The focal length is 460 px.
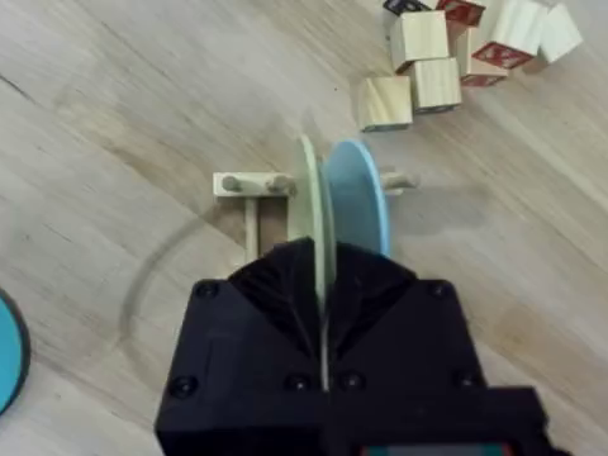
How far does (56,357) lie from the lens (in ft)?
1.010

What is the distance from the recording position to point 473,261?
0.335 meters

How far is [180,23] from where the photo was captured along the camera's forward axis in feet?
1.000

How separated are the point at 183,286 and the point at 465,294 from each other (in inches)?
7.89

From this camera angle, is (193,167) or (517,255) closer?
(193,167)

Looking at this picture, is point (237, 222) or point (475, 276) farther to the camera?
point (475, 276)

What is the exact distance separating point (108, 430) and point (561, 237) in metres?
0.349

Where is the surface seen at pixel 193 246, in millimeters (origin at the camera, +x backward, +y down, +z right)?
(-313, 12, -74)

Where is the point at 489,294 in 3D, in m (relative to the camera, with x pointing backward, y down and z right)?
(-0.338, 0.049, 0.137)

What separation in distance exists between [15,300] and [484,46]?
334mm

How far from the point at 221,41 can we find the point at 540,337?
1.029 feet

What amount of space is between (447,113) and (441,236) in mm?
88

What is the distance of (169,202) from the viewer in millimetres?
310

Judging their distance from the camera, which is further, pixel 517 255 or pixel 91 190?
pixel 517 255

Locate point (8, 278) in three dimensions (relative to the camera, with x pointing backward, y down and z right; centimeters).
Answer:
(-30.2, 3.2, -18.8)

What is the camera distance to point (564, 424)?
0.350 meters

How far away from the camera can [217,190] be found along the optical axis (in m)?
0.296

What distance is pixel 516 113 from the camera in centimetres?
33.3

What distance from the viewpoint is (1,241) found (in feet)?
0.986

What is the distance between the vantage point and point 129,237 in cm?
30.8

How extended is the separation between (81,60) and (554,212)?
34.5 centimetres
